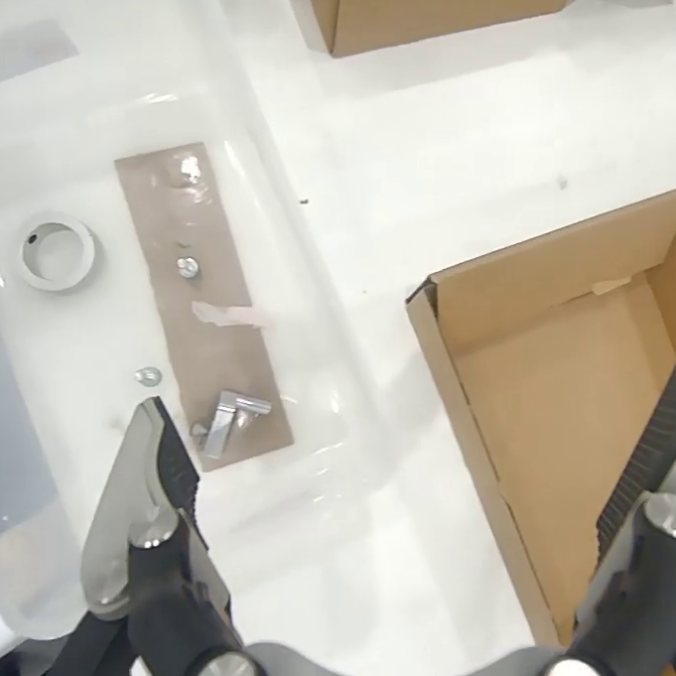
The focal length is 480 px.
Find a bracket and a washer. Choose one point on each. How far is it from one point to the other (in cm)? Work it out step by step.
Bracket: pixel (223, 422), depth: about 31.7 cm
Washer: pixel (145, 374), depth: about 30.5 cm
Gap in the image plane: about 5.9 cm
Depth gap = 31.7 - 30.5 = 1.2 cm
Total distance = sqrt(gap in the image plane^2 + depth gap^2) = sqrt(5.9^2 + 1.2^2) = 6.0 cm
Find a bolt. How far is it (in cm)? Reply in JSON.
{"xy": [187, 269], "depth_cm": 31.4}
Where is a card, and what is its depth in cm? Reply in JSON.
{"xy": [208, 197], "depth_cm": 32.0}
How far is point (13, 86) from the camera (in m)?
0.264
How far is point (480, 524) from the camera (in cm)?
35.9
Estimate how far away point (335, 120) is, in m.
0.342
